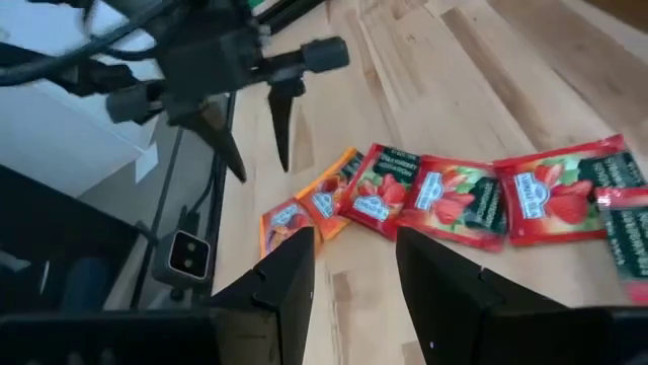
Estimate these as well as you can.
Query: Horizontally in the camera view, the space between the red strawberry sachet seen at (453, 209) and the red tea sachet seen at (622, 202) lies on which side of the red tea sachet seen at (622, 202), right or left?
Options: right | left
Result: left
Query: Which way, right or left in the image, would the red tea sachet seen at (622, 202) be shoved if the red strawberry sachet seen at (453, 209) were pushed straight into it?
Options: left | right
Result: right
